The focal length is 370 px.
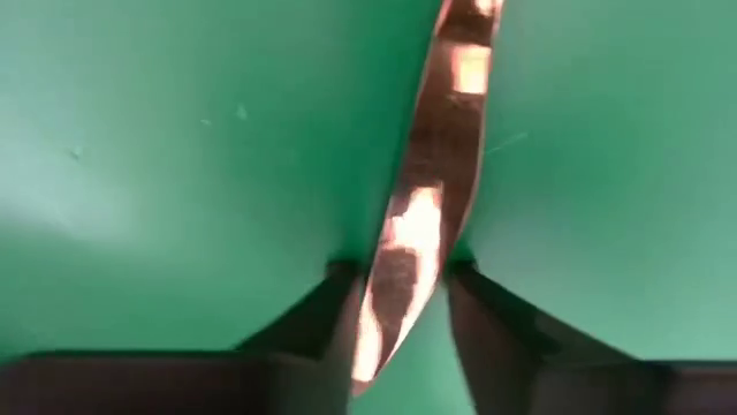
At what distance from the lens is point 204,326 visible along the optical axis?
0.382 feet

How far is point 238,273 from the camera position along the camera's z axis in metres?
0.106

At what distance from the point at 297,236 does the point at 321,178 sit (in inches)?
0.73

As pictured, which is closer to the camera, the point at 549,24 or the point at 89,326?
the point at 549,24

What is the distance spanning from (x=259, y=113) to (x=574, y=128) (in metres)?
0.072

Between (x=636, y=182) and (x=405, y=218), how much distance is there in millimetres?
57

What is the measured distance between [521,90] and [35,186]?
12.1 centimetres

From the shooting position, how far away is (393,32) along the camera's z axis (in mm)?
76

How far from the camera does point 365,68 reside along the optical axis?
0.260ft

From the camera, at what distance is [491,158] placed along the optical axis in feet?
0.292

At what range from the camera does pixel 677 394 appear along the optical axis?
36 millimetres

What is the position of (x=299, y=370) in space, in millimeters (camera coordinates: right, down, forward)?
(-8, 19, 44)

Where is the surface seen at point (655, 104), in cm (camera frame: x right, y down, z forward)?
(6.3, -2.3, 8.1)

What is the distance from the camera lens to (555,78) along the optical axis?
3.17 inches

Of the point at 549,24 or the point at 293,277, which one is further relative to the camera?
the point at 293,277

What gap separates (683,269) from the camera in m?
0.098

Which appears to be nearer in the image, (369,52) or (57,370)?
(57,370)

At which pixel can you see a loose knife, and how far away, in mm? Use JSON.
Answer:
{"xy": [426, 208], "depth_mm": 93}
